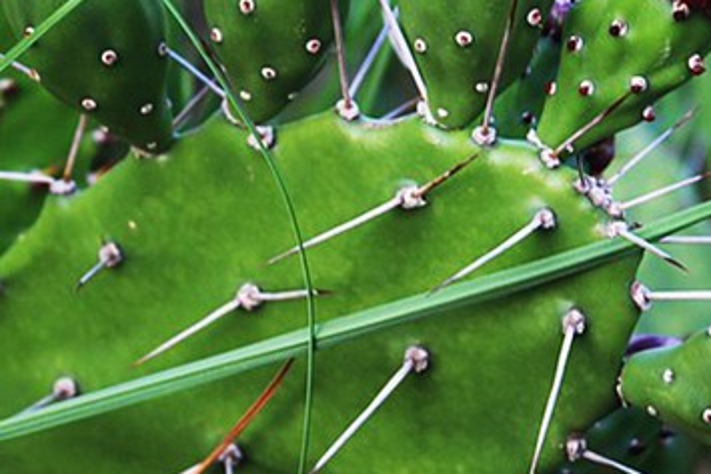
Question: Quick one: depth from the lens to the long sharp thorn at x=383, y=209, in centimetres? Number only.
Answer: 29.4

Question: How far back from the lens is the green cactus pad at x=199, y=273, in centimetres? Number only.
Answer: 31.0

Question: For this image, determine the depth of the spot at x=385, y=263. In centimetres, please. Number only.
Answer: 30.0

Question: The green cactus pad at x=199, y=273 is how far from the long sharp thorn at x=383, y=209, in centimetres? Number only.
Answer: 3.1

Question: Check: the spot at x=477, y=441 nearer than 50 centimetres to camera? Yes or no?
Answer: yes

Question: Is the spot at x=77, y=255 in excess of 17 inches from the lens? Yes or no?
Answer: no

